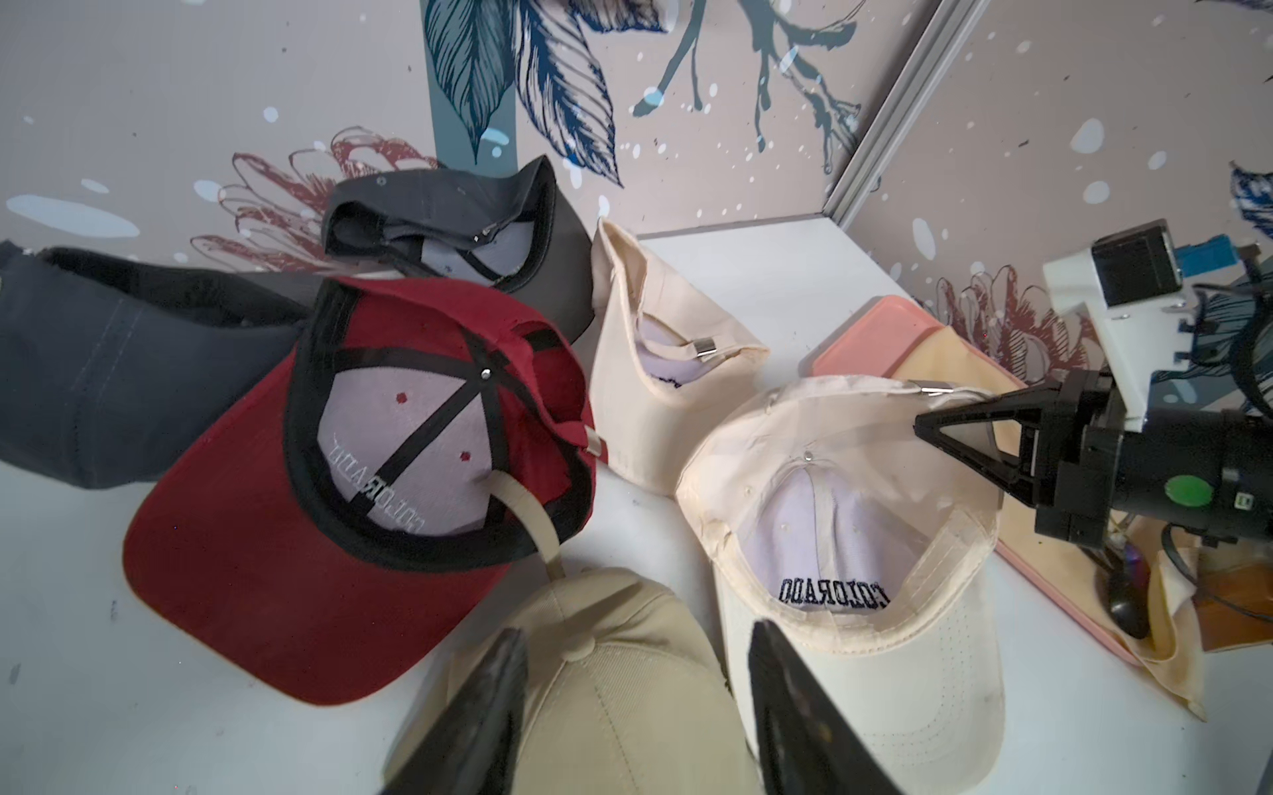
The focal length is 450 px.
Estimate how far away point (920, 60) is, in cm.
63.8
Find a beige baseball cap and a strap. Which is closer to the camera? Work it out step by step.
Beige baseball cap: at (846, 525), depth ≈ 37.1 cm
Strap: at (506, 489), depth ≈ 31.4 cm
Depths: 31.4 < 37.1
Closer to the camera: strap
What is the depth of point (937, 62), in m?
0.63
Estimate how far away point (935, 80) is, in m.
0.64
